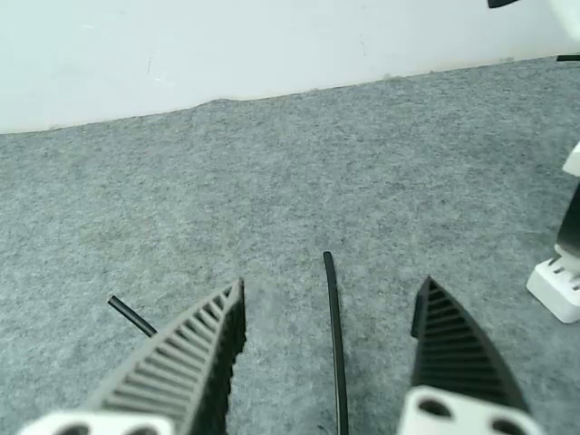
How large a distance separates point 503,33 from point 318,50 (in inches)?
7.43

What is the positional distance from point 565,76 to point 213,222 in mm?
364

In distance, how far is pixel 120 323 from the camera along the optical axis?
0.866 ft

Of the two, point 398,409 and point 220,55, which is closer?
point 398,409

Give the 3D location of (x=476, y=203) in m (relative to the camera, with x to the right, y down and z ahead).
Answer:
(0.134, -0.010, 0.293)

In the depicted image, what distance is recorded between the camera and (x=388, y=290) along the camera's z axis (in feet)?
0.824

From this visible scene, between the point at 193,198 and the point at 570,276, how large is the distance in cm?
26.7

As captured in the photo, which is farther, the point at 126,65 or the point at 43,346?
the point at 126,65

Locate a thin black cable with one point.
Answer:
(337, 363)

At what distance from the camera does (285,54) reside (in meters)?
0.428

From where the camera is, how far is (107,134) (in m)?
0.447

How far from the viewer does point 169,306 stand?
26.7cm

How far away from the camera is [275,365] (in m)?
0.227

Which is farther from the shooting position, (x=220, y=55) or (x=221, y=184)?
(x=220, y=55)

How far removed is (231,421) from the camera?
20.9 cm

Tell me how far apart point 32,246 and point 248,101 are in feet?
0.836

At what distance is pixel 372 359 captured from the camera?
222 mm

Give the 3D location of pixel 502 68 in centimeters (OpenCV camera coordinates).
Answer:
(22.2, -15.5, 42.5)
